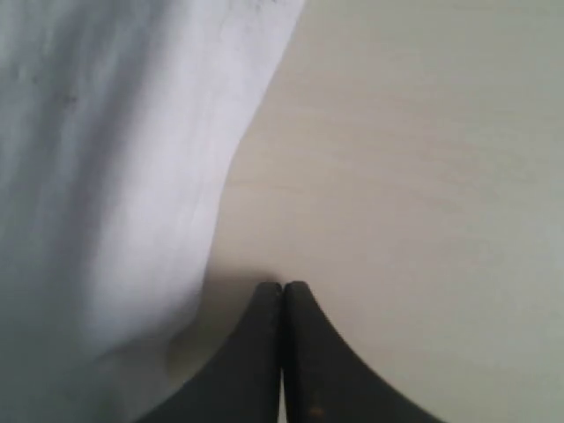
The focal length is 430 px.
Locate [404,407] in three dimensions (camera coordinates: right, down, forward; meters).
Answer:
(0.018, 0.031, 0.064)

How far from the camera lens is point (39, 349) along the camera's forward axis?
0.374ft

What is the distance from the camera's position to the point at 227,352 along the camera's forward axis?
0.267 ft

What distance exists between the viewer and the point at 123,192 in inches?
4.39

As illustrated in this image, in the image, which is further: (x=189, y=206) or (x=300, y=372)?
(x=189, y=206)

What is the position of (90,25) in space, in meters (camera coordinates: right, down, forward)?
(-0.051, -0.046, 0.117)

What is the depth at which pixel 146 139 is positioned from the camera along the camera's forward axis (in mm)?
113

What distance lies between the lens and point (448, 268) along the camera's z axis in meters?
0.119

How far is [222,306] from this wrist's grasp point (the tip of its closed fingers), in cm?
1.6

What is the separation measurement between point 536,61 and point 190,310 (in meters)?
0.115

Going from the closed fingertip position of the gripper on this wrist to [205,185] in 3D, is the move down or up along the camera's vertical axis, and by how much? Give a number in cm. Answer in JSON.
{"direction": "up", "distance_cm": 3.5}

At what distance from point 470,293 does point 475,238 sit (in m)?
0.015

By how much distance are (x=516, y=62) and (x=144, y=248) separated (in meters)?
0.110

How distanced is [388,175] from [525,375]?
0.066 metres

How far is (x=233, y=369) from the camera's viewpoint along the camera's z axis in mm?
75

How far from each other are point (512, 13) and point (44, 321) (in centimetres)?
14.7

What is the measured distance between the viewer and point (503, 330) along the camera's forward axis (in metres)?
0.119

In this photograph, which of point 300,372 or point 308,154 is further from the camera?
point 308,154

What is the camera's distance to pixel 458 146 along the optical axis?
11.8 centimetres

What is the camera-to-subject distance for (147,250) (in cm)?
11.4

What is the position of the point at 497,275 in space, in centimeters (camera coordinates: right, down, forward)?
(5.9, 2.2, 11.8)

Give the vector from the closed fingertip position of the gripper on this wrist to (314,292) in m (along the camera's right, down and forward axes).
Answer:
(0.010, -0.005, 0.001)

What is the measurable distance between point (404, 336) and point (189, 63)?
9.4 centimetres

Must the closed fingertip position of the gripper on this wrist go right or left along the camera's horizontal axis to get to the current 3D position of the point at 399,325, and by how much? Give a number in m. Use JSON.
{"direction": "right", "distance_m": 0.033}
